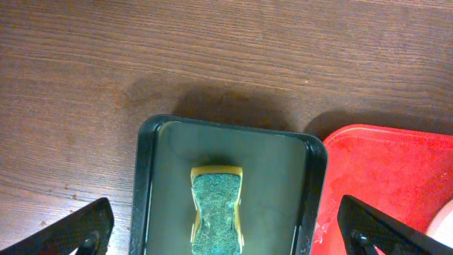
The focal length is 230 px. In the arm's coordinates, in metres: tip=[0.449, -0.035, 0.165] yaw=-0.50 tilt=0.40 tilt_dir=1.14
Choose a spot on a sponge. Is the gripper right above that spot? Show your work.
Sponge: pixel (216, 238)
Going straight down, the gripper lands at: (230, 149)
Offset right in the picture ≈ -0.015 m
Offset up in the picture ≈ -0.092 m
Picture right, in the arm's axes = (cos(yaw), sin(yaw)) = (cos(-0.50), sin(-0.50)) = (0.878, -0.479)
Picture up, in the arm's axes = (-sin(yaw), cos(yaw)) = (0.479, 0.878)
Move = offset right × picture right + offset up × picture up = -0.015 × (0.878, -0.479) + (-0.092) × (0.479, 0.878) = (-0.057, -0.074) m
Goal = tip + move = (0.449, -0.035) + (-0.057, -0.074) = (0.392, -0.109) m
Distance to move = √((-0.057)² + (-0.074)²) = 0.093 m
Lined up (within 0.02 m)? 0.093 ≥ 0.02, so no
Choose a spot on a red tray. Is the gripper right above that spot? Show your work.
Red tray: pixel (391, 166)
Going straight down, the gripper lands at: (230, 149)
Offset right in the picture ≈ 0.185 m
Offset up in the picture ≈ -0.018 m
Picture right, in the arm's axes = (cos(yaw), sin(yaw)) = (cos(-0.50), sin(-0.50)) = (0.878, -0.479)
Picture up, in the arm's axes = (-sin(yaw), cos(yaw)) = (0.479, 0.878)
Move = offset right × picture right + offset up × picture up = 0.185 × (0.878, -0.479) + (-0.018) × (0.479, 0.878) = (0.154, -0.104) m
Goal = tip + move = (0.449, -0.035) + (0.154, -0.104) = (0.603, -0.139) m
Distance to move = √(0.154² + (-0.104)²) = 0.186 m
Lined up (within 0.02 m)? 0.186 ≥ 0.02, so no
